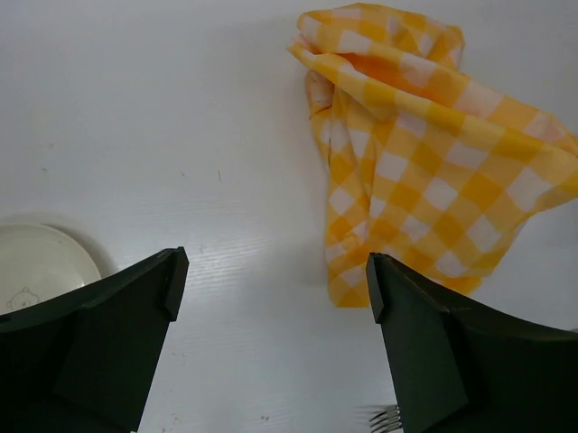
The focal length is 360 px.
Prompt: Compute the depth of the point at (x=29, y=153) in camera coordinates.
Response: The camera is separated from the point at (x=29, y=153) by 43 centimetres.

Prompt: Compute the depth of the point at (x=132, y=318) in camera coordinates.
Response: The camera is separated from the point at (x=132, y=318) by 11 centimetres.

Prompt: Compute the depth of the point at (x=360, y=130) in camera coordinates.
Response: The camera is separated from the point at (x=360, y=130) by 33 centimetres.

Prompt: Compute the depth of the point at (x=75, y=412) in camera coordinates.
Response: The camera is separated from the point at (x=75, y=412) by 8 centimetres.

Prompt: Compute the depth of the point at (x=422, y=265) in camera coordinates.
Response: The camera is separated from the point at (x=422, y=265) by 35 centimetres.

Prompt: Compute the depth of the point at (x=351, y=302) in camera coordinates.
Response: The camera is separated from the point at (x=351, y=302) by 41 centimetres.

